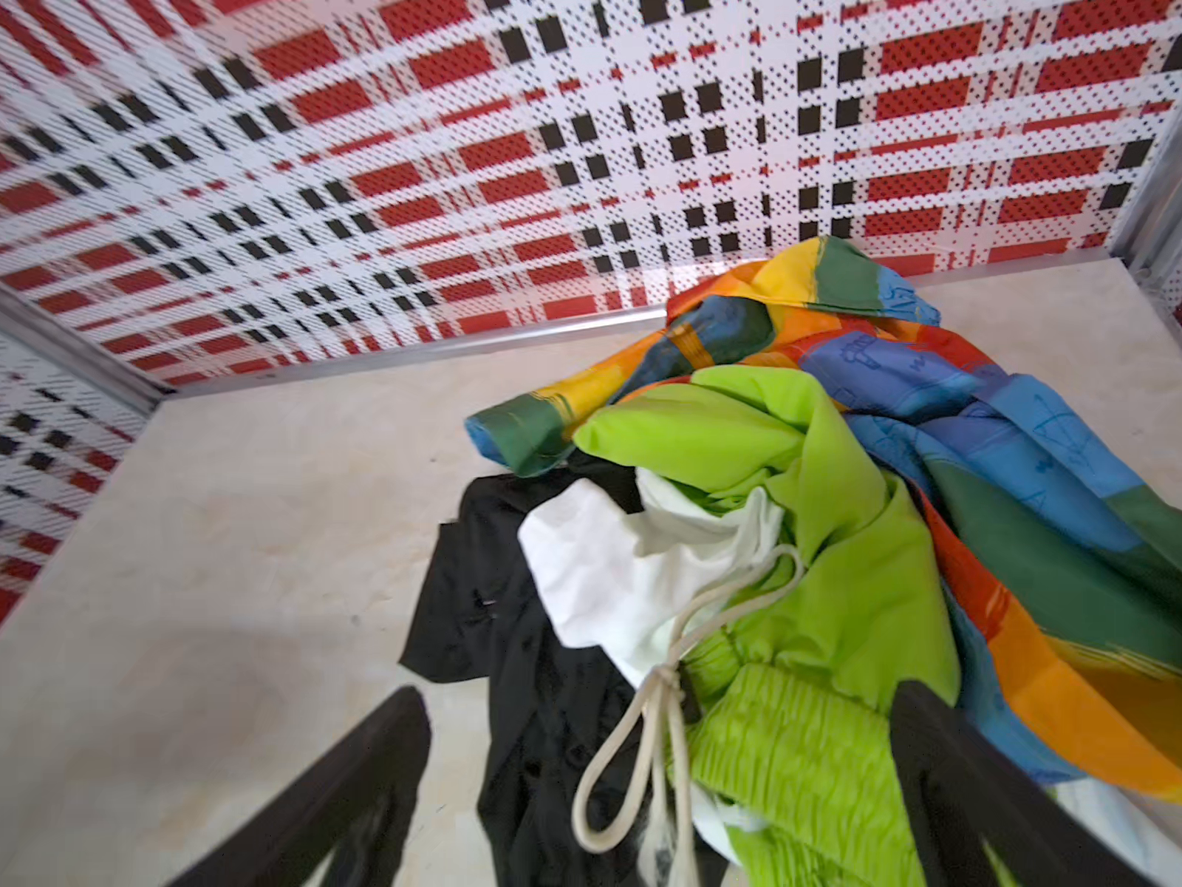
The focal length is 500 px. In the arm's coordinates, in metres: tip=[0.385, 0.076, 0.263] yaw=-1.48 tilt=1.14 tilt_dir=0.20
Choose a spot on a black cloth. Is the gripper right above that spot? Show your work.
Black cloth: at (560, 694)
Going straight down, the gripper lands at: (730, 776)
Error right in the picture ~ -0.107 m
Error up in the picture ~ 0.048 m
Picture right, in the arm's axes = (cos(yaw), sin(yaw)) = (cos(-1.48), sin(-1.48)) = (0.091, -0.996)
Picture up, in the arm's axes = (-sin(yaw), cos(yaw)) = (0.996, 0.091)
Move = error right * picture right + error up * picture up = -0.107 * (0.091, -0.996) + 0.048 * (0.996, 0.091) = (0.038, 0.111) m
Goal = tip + move = (0.385, 0.076) + (0.038, 0.111) = (0.423, 0.187) m
Length of the move = sqrt(0.038**2 + 0.111**2) = 0.117 m
Lined up (within 0.02 m)? 0.117 >= 0.02, so no
